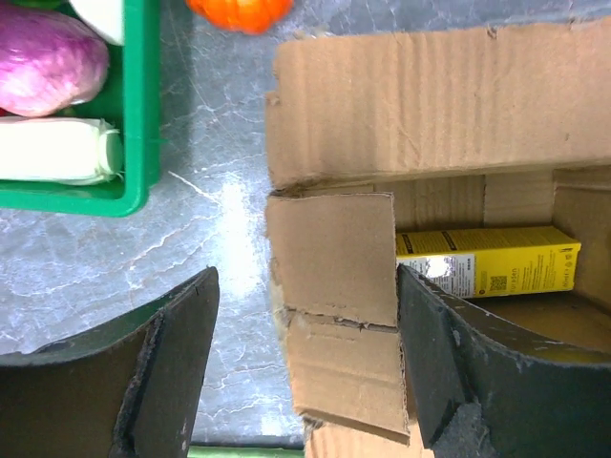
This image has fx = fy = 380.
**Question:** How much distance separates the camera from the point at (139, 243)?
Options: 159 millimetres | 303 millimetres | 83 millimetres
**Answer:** 303 millimetres

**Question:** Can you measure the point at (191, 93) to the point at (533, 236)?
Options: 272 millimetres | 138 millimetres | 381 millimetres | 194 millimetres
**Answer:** 272 millimetres

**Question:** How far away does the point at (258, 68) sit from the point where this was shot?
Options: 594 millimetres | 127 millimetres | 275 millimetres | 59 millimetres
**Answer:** 275 millimetres

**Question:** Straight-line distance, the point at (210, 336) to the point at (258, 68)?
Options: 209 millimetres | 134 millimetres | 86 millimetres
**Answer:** 209 millimetres

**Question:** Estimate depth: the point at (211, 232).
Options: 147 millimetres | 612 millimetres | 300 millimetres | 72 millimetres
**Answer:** 300 millimetres

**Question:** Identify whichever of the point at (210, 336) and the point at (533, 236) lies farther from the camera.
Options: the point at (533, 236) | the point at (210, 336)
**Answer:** the point at (533, 236)

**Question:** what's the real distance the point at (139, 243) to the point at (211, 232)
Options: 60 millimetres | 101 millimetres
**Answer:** 60 millimetres

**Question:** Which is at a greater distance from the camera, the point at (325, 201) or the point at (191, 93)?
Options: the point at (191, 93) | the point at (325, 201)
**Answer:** the point at (191, 93)

